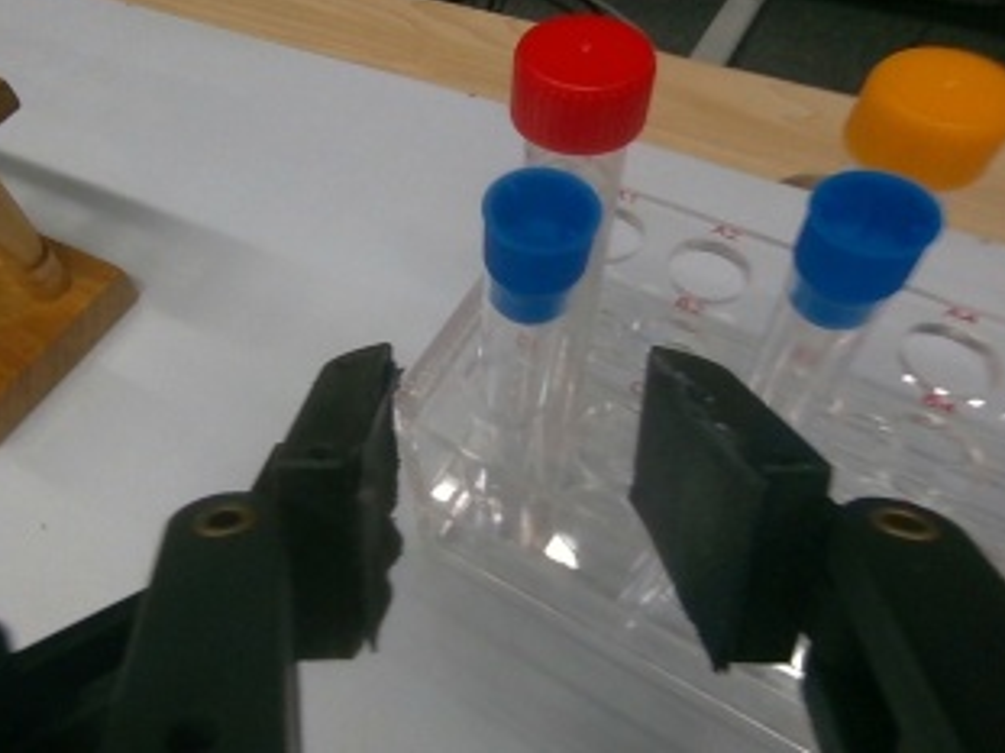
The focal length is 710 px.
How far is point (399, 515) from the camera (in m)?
0.196
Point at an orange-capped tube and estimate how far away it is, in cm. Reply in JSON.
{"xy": [938, 114], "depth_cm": 9.8}
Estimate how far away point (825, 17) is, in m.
1.416
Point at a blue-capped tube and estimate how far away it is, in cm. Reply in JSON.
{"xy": [534, 302], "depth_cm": 10.3}
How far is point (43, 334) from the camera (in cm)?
22.0
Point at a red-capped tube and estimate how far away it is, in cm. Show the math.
Pixel: (580, 88)
Edges: (512, 84), (654, 84)
Span in the image = 654 - 512 = 142 px
Physical span ≈ 2.0 cm
Distance from the camera = focal length · physical span / span in the image = 710 · 2.0 / 142 = 10.0 cm
